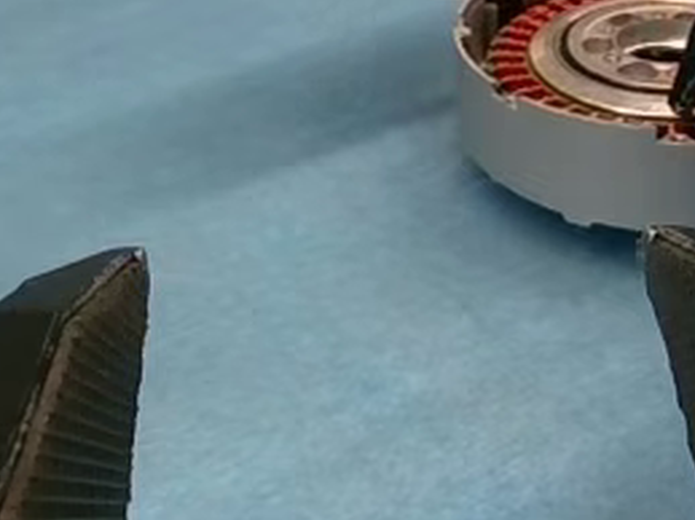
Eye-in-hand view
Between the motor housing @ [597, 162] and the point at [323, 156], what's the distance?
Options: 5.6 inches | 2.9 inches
2.9 inches

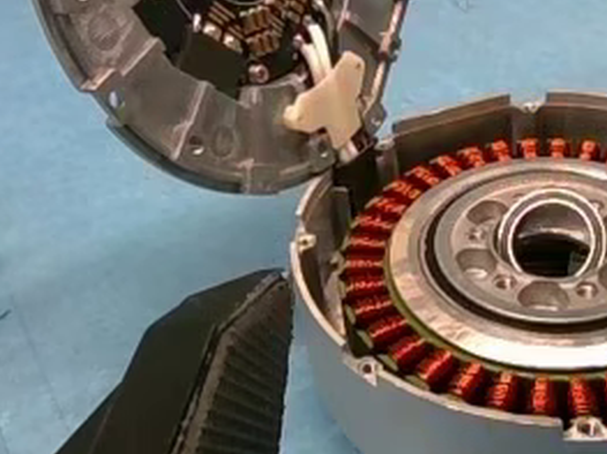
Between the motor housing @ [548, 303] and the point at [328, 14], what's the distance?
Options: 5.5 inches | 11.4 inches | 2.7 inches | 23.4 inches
2.7 inches

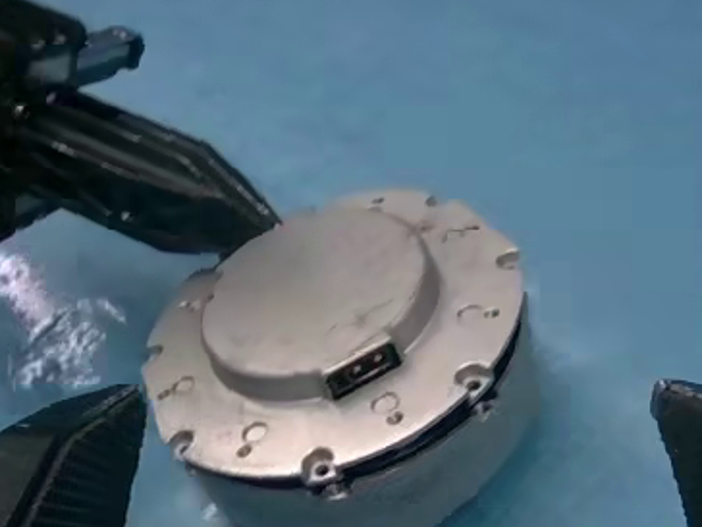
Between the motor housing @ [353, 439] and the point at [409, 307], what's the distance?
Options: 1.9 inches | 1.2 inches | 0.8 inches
1.2 inches

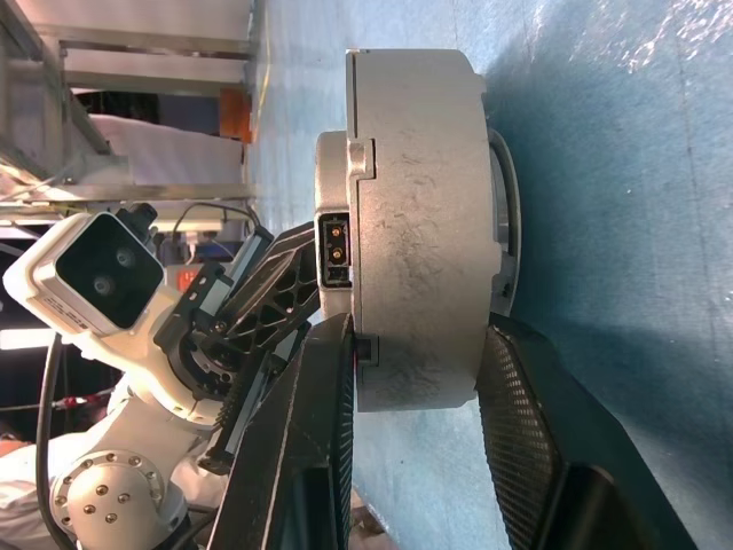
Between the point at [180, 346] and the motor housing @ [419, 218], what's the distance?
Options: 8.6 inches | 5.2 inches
5.2 inches

